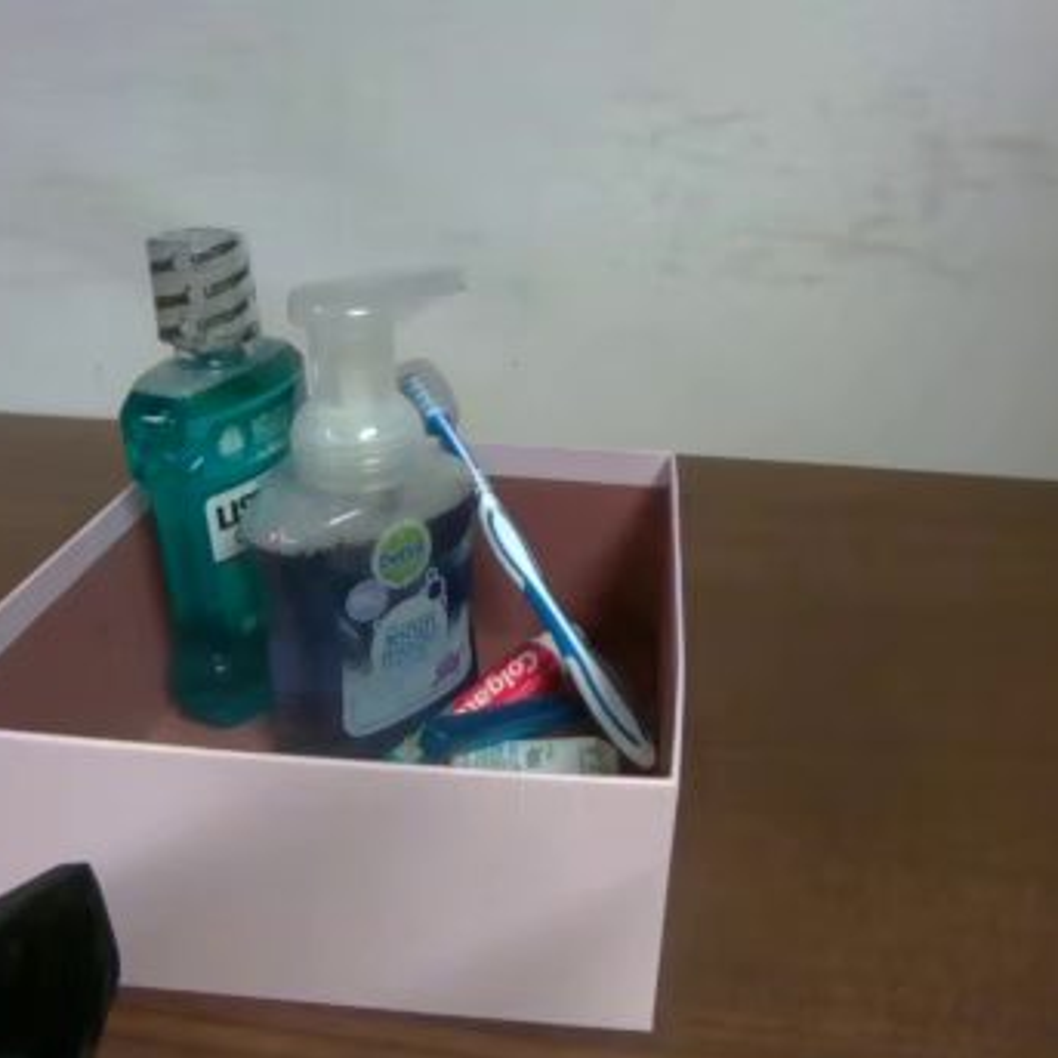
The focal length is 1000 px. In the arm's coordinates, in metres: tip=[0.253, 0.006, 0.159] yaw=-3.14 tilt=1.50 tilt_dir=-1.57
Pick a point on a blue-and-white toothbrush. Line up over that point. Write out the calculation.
Blue-and-white toothbrush: at (590, 677)
Where the gripper would land: below the image
Offset right in the image ≈ 0.003 m
Offset up in the image ≈ 0.222 m
Image right, in the arm's axes = (cos(yaw), sin(yaw)) = (cos(-3.14), sin(-3.14)) = (-1.000, -0.002)
Image up, in the arm's axes = (-sin(yaw), cos(yaw)) = (0.002, -1.000)
Move = offset right × image right + offset up × image up = 0.003 × (-1.000, -0.002) + 0.222 × (0.002, -1.000) = (-0.003, -0.222) m
Target = tip + move = (0.253, 0.006) + (-0.003, -0.222) = (0.250, -0.216) m
Length of the move = √((-0.003)² + (-0.222)²) = 0.222 m
Lined up before moving (within 0.02 m)? 0.222 ≥ 0.02, so no
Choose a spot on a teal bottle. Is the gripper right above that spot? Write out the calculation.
Teal bottle: at (208, 411)
Where the gripper would land: below the image
Offset right in the image ≈ -0.123 m
Offset up in the image ≈ 0.234 m
Image right, in the arm's axes = (cos(yaw), sin(yaw)) = (cos(-3.14), sin(-3.14)) = (-1.000, -0.002)
Image up, in the arm's axes = (-sin(yaw), cos(yaw)) = (0.002, -1.000)
Move = offset right × image right + offset up × image up = -0.123 × (-1.000, -0.002) + 0.234 × (0.002, -1.000) = (0.123, -0.234) m
Target = tip + move = (0.253, 0.006) + (0.123, -0.234) = (0.376, -0.228) m
Length of the move = √(0.123² + (-0.234)²) = 0.264 m
Lined up (within 0.02 m)? 0.264 ≥ 0.02, so no
